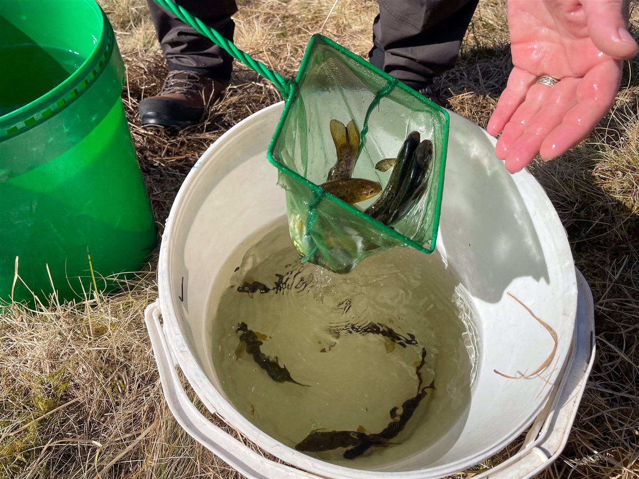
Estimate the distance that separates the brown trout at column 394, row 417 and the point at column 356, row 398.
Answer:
0.05 m
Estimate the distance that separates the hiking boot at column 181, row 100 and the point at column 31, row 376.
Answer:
0.41 m
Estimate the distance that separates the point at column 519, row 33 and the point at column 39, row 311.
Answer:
0.59 m
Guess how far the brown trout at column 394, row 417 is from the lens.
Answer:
0.72 m
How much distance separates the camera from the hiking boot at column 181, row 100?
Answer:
0.92 m
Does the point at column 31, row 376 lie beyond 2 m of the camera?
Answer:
no
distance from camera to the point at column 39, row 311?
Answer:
0.75 m
